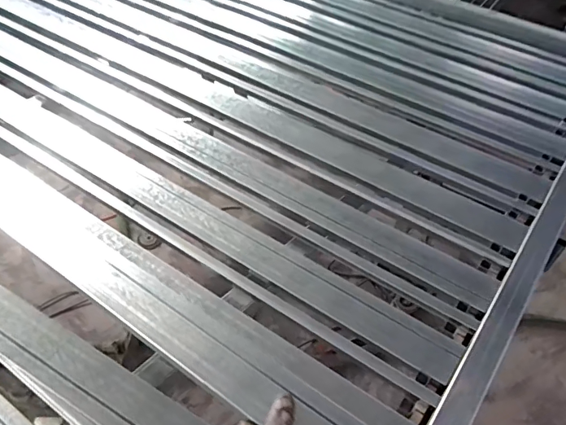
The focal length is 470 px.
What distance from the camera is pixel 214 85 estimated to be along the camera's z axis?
1.290m

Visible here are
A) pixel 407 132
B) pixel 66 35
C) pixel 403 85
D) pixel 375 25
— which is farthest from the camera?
pixel 375 25

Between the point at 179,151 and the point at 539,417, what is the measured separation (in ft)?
4.626

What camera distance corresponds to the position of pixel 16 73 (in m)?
1.346

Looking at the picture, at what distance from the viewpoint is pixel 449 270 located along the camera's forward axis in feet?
2.730

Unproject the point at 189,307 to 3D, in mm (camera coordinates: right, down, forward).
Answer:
(-130, 134, 642)

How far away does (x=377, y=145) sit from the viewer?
3.705 ft

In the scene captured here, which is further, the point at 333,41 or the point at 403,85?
the point at 333,41

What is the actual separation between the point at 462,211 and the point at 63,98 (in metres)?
1.022

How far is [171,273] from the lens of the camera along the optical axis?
0.834 m

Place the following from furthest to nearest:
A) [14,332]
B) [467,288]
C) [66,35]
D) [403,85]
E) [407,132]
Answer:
1. [66,35]
2. [403,85]
3. [407,132]
4. [467,288]
5. [14,332]

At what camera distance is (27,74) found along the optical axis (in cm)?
133.9

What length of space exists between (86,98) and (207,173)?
448 millimetres

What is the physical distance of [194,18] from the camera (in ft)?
5.372

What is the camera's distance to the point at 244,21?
160.0 centimetres

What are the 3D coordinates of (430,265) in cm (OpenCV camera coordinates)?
(27.2, 10.0, 83.8)

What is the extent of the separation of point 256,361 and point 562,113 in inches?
43.12

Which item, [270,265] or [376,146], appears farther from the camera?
[376,146]

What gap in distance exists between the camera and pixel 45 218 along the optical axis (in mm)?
855

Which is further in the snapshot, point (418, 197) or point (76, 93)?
point (76, 93)

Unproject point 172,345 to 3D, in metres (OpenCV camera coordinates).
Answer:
(-0.142, 0.174, 0.595)

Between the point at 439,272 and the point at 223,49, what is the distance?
96.5 cm

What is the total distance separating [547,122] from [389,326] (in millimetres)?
778
